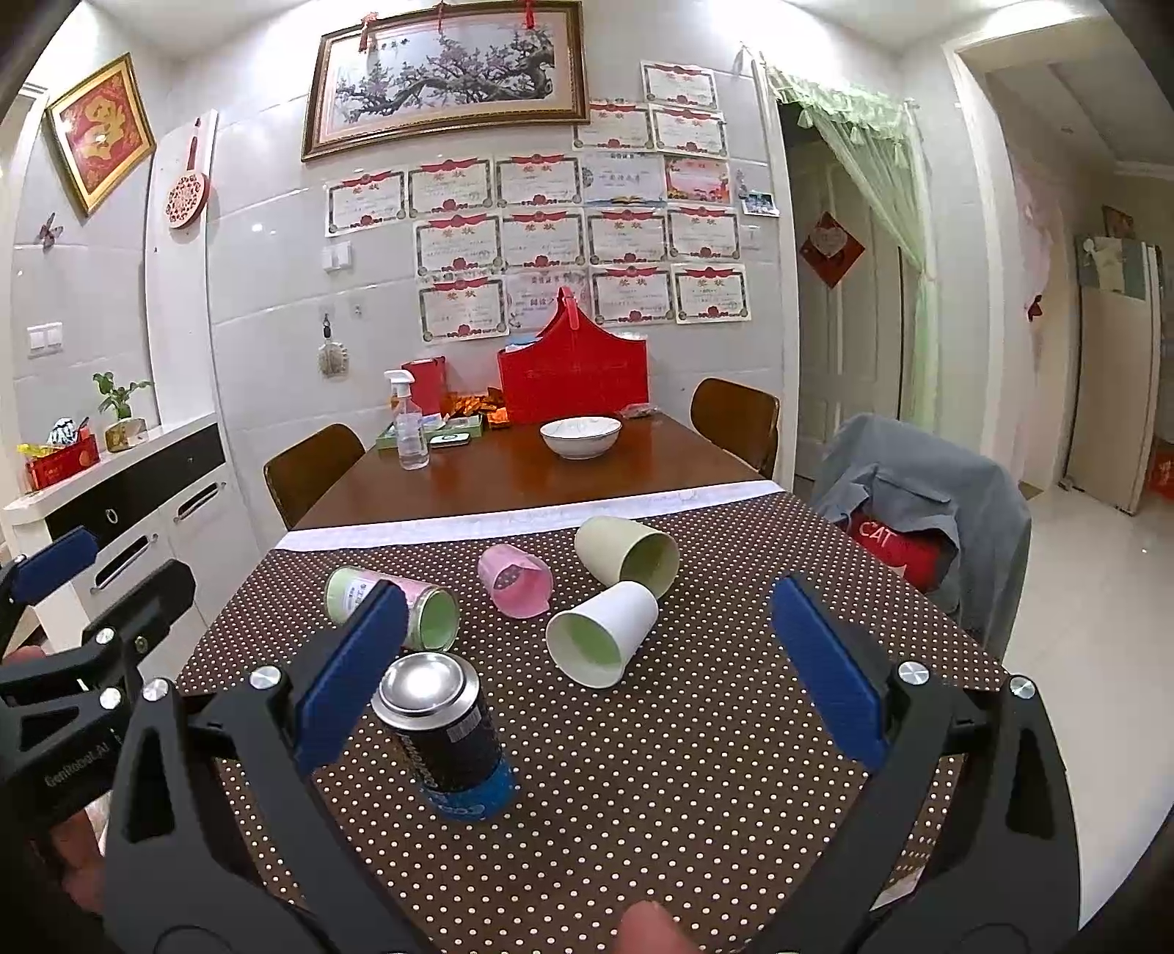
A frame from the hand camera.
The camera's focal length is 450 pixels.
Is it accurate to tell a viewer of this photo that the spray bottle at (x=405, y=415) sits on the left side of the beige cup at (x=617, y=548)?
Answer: yes
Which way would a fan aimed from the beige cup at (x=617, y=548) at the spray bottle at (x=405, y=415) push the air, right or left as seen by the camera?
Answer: left
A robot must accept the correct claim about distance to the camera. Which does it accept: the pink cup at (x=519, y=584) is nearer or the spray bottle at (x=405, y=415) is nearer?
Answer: the pink cup is nearer
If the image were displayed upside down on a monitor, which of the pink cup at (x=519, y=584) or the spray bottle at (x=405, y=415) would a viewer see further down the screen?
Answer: the spray bottle
